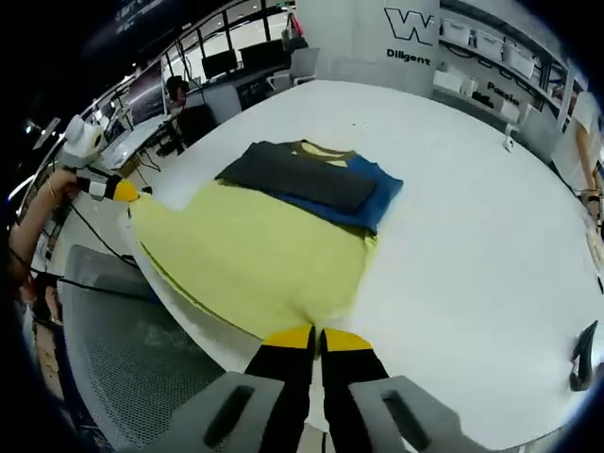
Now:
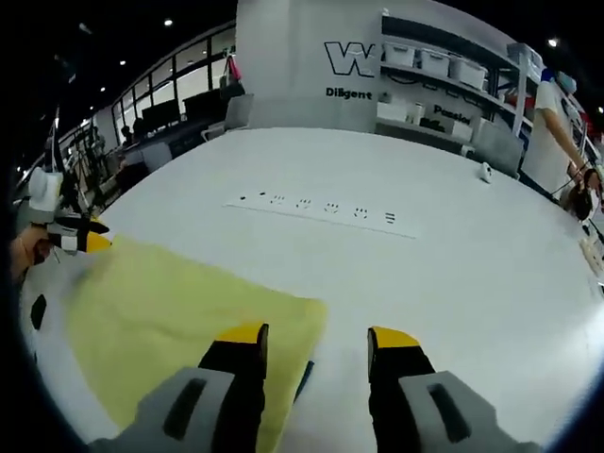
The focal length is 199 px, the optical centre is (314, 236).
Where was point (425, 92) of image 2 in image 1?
[480, 68]
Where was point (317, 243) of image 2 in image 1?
[399, 149]
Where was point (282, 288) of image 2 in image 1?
[386, 160]
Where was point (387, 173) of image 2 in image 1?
[436, 127]
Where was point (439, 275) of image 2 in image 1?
[456, 174]
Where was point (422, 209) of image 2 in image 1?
[453, 148]
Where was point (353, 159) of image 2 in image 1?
[415, 115]
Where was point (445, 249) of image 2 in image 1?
[462, 167]
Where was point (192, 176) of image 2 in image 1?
[303, 109]
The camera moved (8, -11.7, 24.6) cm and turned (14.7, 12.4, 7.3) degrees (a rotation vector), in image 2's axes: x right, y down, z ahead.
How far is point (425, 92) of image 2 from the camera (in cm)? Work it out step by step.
In image 1: (480, 68)
Lens distortion: too large to triangulate
Depth by eye ≈ 157.5 cm
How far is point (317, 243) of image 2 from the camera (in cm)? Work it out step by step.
In image 1: (399, 149)
Lens distortion: too large to triangulate
Depth by eye ≈ 22.9 cm
